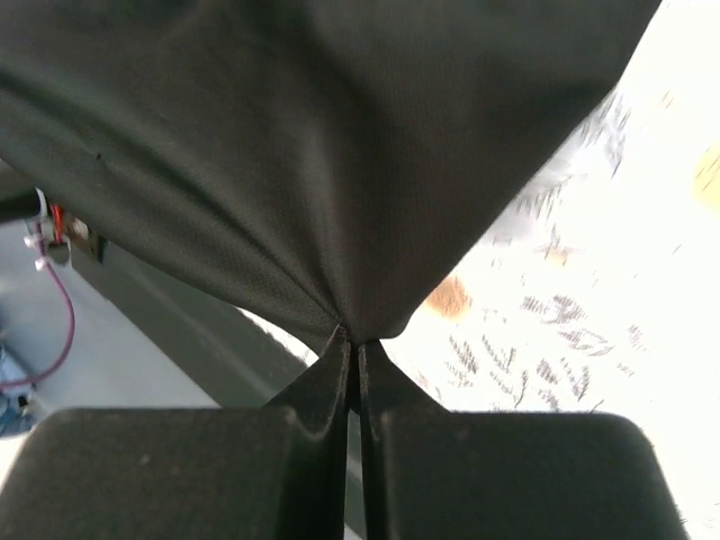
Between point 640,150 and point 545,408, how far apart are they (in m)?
0.137

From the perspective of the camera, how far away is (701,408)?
0.640ft

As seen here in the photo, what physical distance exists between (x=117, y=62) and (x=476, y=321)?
0.208m

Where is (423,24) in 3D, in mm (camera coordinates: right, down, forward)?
(25, -101, 176)

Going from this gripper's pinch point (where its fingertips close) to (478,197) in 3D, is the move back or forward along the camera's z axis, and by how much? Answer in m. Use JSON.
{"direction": "forward", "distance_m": 0.026}

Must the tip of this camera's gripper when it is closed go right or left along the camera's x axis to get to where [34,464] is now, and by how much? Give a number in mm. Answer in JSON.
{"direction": "left", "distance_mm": 22}

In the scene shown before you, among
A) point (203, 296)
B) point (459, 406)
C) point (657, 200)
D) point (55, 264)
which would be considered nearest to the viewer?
point (657, 200)

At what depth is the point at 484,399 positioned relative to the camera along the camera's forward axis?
25.5 centimetres

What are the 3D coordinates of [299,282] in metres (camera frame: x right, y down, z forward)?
(-0.020, 0.003, 0.146)

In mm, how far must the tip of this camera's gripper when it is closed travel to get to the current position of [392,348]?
133

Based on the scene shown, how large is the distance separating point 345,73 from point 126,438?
0.593ft

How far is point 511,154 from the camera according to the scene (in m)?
0.174

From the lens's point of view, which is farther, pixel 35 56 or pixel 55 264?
pixel 55 264

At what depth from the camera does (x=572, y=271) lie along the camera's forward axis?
0.204 m

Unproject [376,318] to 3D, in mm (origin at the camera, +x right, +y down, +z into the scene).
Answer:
(5, 13, 133)

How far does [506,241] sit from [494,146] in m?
0.058

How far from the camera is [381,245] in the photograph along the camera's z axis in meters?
0.138

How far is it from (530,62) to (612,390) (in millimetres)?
156

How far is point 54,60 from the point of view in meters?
0.180

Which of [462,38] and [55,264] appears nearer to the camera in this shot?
[462,38]

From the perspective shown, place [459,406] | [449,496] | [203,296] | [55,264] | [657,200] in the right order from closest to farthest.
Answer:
[449,496], [657,200], [459,406], [203,296], [55,264]

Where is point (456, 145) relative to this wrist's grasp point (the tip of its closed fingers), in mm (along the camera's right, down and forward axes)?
(39, -70, 23)

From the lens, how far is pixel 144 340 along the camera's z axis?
1.468 feet

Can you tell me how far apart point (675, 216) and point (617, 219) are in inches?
0.81

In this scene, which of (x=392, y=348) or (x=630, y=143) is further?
(x=392, y=348)

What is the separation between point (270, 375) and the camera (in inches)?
13.98

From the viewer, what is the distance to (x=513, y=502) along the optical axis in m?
0.030
